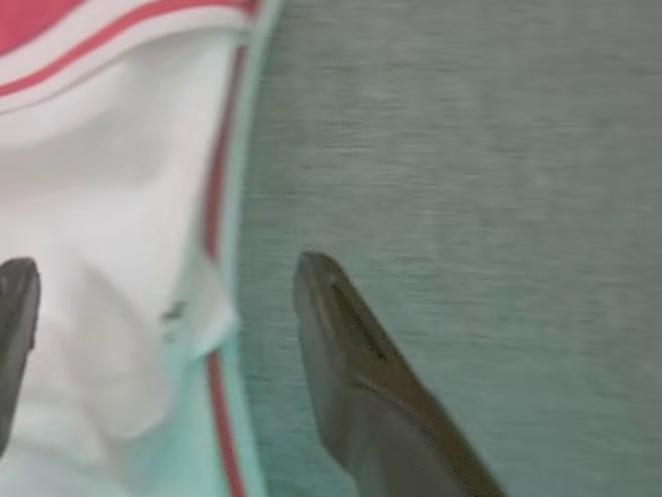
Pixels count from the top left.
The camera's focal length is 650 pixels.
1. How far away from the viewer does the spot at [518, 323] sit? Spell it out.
one hundred fifty-one millimetres
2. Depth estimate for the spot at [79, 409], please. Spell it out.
one hundred eighteen millimetres
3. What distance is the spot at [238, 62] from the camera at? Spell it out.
one hundred thirty-four millimetres
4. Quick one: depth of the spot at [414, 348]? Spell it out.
one hundred forty-nine millimetres
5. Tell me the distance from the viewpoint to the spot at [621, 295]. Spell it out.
one hundred fifty-four millimetres
